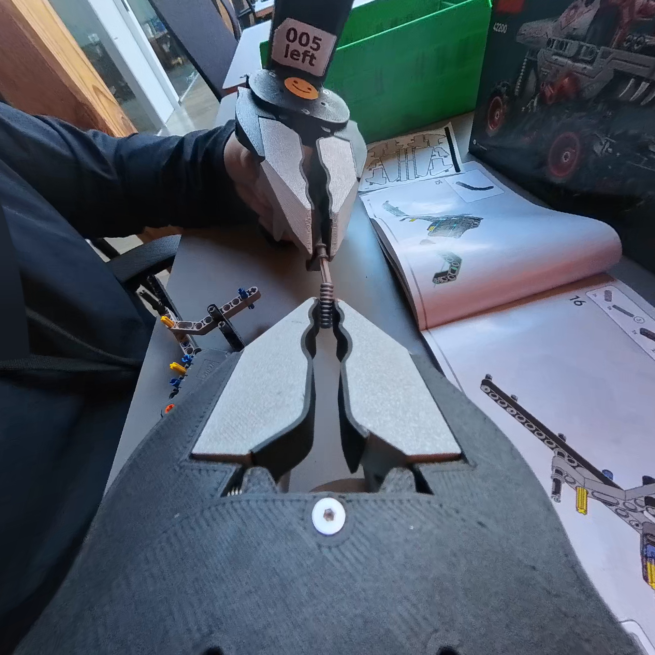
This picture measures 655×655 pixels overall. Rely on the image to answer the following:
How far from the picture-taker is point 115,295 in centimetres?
29.2

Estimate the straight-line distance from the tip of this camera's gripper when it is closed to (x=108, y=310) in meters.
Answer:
0.249

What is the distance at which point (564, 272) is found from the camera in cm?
17.4

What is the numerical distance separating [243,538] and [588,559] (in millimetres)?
149

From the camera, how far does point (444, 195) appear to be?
27.0 centimetres

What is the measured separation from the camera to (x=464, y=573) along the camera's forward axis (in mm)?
43

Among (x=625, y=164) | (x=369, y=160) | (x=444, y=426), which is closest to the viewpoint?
(x=444, y=426)

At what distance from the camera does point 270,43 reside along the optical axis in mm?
191

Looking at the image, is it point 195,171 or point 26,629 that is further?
point 195,171

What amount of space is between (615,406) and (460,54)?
1.238 ft

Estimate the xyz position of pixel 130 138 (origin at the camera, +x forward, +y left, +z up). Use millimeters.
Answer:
(325, 233, 224)

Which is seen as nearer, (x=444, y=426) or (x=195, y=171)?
(x=444, y=426)

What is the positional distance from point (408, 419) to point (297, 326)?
56 millimetres

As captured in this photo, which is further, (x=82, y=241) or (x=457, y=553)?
(x=82, y=241)

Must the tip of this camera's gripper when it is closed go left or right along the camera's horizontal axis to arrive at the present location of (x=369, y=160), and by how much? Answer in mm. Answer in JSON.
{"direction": "right", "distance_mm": 54}

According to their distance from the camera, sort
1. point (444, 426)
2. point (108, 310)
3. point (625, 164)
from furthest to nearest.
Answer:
point (108, 310), point (625, 164), point (444, 426)

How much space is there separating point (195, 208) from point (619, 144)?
1.207 feet

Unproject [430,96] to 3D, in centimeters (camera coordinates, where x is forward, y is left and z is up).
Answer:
(33.3, -12.5, 28.0)

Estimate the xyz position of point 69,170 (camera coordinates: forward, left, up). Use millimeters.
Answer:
(287, 269, 164)

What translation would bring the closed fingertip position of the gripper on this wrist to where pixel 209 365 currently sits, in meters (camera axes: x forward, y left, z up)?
(0.025, 0.076, -0.038)

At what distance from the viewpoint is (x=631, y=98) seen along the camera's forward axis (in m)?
0.156

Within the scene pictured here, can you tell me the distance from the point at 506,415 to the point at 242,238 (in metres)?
0.294

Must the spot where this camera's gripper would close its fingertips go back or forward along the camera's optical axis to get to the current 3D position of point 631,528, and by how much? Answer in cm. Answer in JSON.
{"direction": "back", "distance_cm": 3.8}

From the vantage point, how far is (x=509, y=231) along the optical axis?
191mm

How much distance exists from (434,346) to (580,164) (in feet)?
0.556

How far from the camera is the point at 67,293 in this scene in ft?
0.807

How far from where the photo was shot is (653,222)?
0.545 feet
